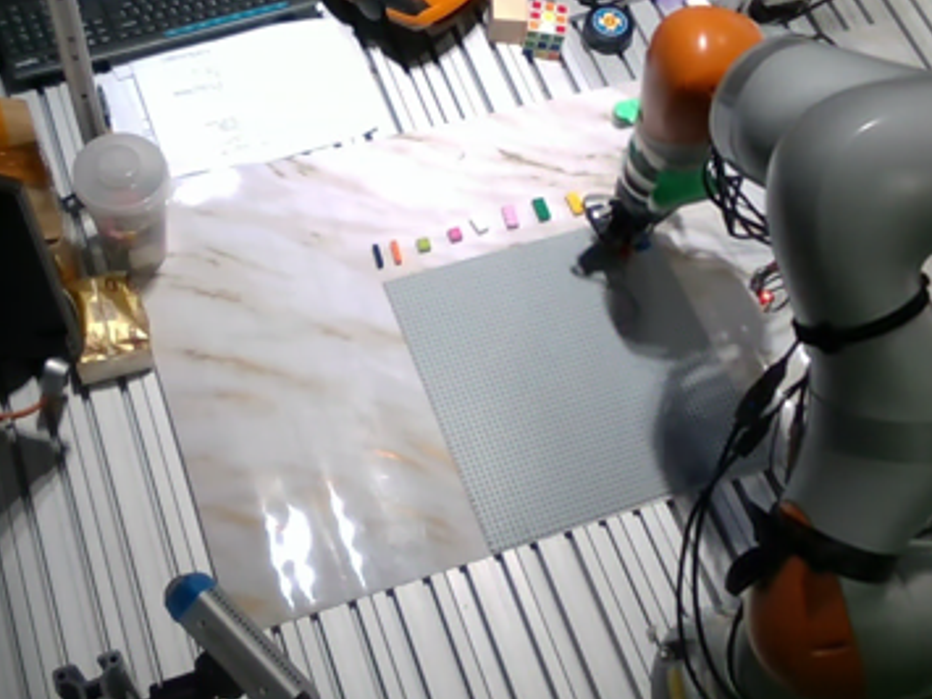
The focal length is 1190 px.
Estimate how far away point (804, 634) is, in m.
0.959
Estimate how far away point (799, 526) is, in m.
0.965
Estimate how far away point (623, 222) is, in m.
1.525
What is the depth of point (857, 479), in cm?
93.1
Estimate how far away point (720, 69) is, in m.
1.177
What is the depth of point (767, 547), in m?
0.991
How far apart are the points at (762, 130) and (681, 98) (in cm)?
19.7
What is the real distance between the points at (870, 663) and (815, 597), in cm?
6.9
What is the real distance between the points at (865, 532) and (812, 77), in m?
0.378
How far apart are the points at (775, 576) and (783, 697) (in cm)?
10.2
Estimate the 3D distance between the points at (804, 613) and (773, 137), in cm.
39.7
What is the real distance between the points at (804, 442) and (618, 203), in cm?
57.2
